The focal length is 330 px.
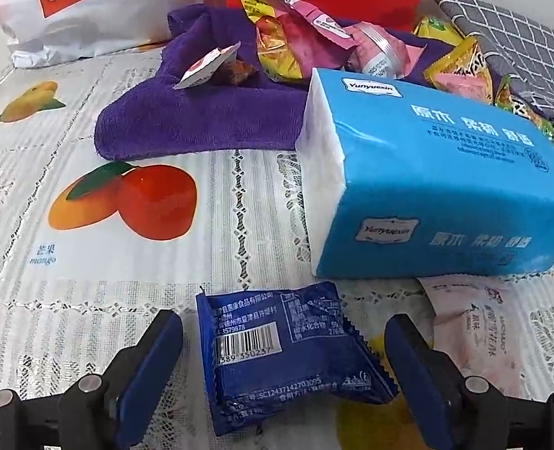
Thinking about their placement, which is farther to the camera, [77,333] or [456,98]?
[456,98]

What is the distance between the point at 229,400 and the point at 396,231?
8.2cm

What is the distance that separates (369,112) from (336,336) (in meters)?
0.09

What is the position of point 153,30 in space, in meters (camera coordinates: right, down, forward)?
(-0.129, -0.202, 0.285)

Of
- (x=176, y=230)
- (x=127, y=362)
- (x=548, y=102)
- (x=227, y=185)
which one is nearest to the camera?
(x=127, y=362)

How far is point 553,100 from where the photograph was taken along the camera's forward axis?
29.7 centimetres

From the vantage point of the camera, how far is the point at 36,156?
0.17 metres

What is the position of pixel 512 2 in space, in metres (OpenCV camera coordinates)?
(0.398, -0.385, 0.358)

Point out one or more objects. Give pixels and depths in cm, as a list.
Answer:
- blue packet (285, 364): 9.7 cm

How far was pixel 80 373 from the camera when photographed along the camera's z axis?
0.10 metres

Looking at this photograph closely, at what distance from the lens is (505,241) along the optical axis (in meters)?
0.13

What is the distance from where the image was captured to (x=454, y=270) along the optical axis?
0.14 m

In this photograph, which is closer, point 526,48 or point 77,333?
point 77,333

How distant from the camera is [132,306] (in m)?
0.12

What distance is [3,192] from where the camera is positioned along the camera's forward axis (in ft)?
0.49

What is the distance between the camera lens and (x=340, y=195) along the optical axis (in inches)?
4.14

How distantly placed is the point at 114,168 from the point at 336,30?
6.22 inches

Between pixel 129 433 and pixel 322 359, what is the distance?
0.06 metres
